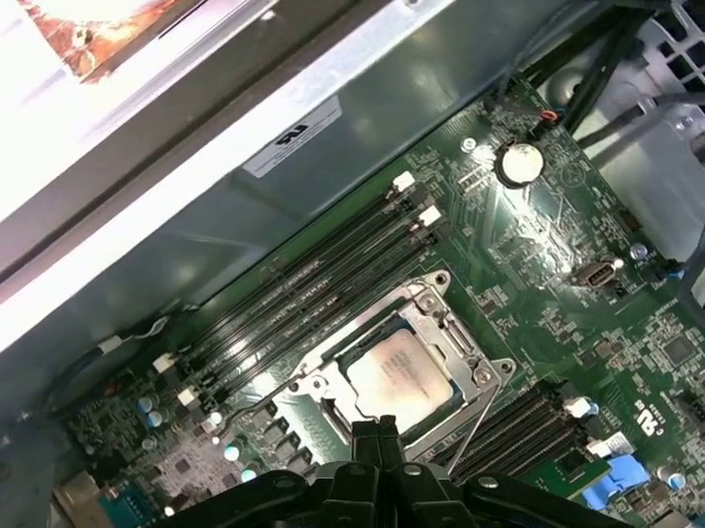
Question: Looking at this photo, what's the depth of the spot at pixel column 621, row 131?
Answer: ~9.2 inches.

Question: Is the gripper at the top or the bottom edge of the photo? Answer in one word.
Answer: Bottom

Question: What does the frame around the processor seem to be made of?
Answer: Silvery metal

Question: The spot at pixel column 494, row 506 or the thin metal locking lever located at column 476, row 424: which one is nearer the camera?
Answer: The spot at pixel column 494, row 506.

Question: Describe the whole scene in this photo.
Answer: The photo looks down into a metal computer case holding a green circuit board, with a shiny processor in its socket and rows of black memory slots on both sides. A black gripper reaches in from the bottom edge. Bright light glares off the metal at the upper left, where part of a copper-coloured object is also visible.

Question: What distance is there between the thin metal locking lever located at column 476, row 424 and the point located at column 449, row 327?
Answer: ~2.1 inches.

